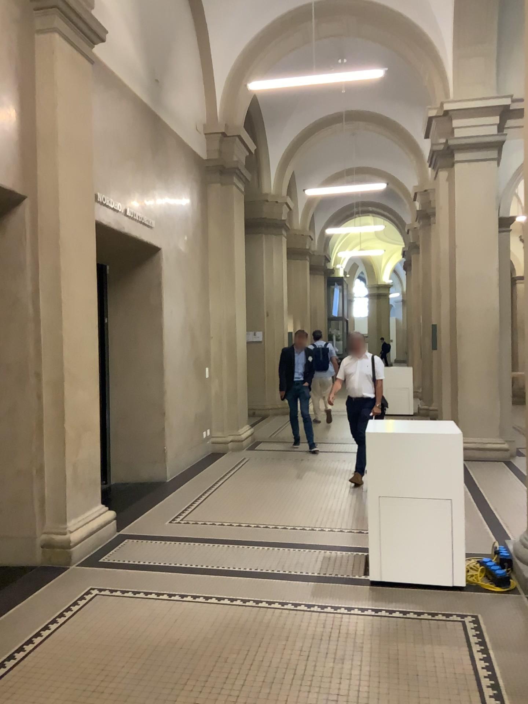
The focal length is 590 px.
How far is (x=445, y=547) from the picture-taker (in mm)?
3723

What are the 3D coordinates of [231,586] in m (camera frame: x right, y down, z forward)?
(-0.21, 1.57, 3.82)

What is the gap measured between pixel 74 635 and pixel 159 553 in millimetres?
1226

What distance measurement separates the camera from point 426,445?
3762mm

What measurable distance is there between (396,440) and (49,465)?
8.22ft

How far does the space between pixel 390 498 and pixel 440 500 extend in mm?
309

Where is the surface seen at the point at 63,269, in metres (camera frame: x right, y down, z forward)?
(-1.49, -0.56, 4.39)

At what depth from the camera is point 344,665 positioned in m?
2.90

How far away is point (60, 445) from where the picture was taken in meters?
4.37

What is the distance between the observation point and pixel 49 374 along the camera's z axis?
4324 millimetres

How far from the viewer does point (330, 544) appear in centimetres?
453

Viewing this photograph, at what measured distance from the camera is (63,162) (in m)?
4.39

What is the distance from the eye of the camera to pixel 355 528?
4852mm

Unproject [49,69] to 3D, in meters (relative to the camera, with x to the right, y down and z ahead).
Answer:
(-1.58, -2.04, 4.36)

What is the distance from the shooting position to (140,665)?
2924 millimetres

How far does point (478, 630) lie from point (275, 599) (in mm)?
1175

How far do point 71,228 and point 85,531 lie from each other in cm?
237
